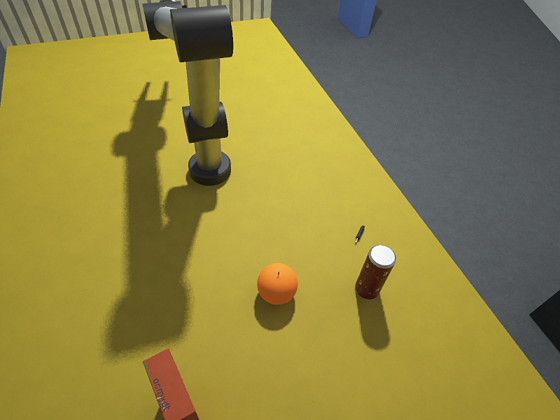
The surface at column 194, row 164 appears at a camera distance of 1016 millimeters.
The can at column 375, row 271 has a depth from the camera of 748 millimeters.
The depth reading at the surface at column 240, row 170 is 1060 millimeters.
